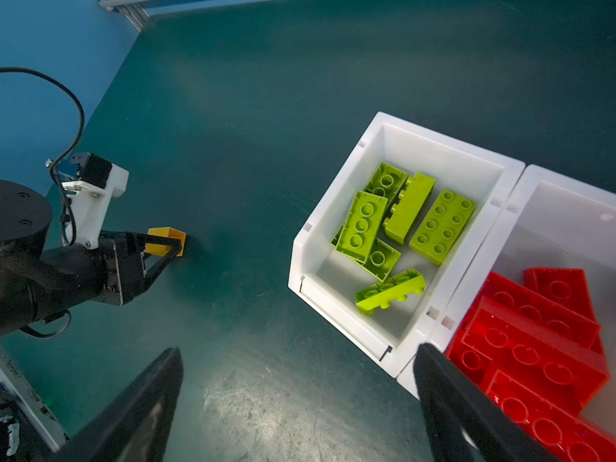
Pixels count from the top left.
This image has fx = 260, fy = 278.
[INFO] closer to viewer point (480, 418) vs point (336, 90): Point (480, 418)
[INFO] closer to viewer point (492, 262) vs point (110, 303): Point (492, 262)
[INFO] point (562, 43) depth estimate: 29.3 centimeters
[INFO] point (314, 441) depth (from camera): 26.0 centimeters
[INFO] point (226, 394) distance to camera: 29.4 centimeters
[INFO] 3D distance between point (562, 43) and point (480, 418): 40.1 centimeters
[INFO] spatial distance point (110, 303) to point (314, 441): 23.7 centimeters
